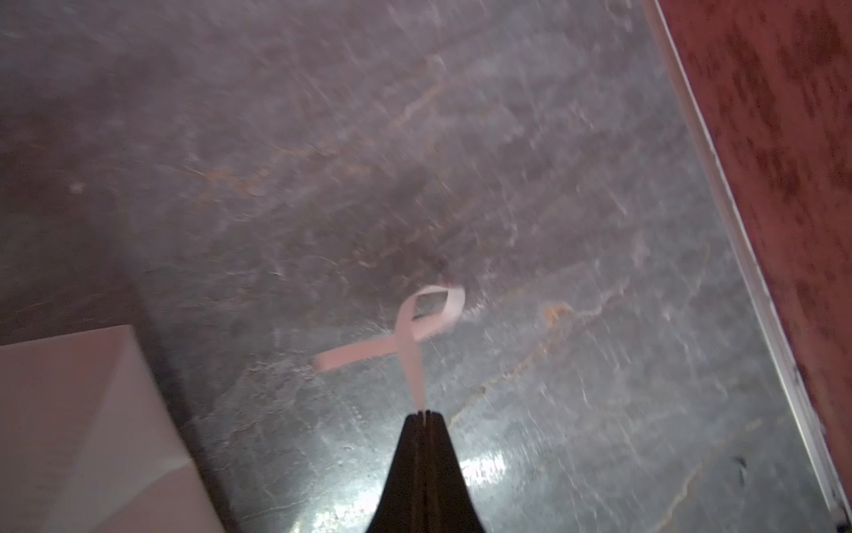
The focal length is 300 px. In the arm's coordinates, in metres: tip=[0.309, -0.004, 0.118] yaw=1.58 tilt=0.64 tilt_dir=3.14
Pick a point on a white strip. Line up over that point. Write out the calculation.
White strip: pixel (405, 332)
Where the gripper would land: (421, 371)
Offset right in the picture ≈ -0.011 m
Offset up in the picture ≈ 0.024 m
Picture right, in the arm's axes = (cos(yaw), sin(yaw)) = (cos(1.58), sin(1.58)) = (-0.009, 1.000)
Picture up, in the arm's axes = (-sin(yaw), cos(yaw)) = (-1.000, -0.009)
Move = offset right · picture right + offset up · picture up = -0.011 · (-0.009, 1.000) + 0.024 · (-1.000, -0.009) = (-0.024, -0.011) m
New position = tip + move = (0.309, -0.004) + (-0.024, -0.011) = (0.285, -0.015) m
Length of the move = √((-0.024)² + (-0.011)²) = 0.026 m
Already lined up (within 0.02 m)? 0.026 ≥ 0.02, so no
